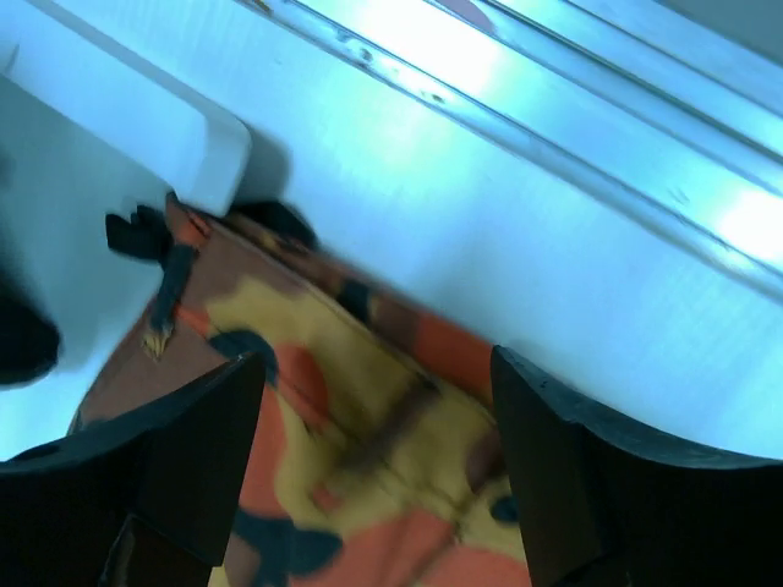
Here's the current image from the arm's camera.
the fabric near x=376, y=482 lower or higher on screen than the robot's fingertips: Lower.
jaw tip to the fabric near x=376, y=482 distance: 2.2 inches.
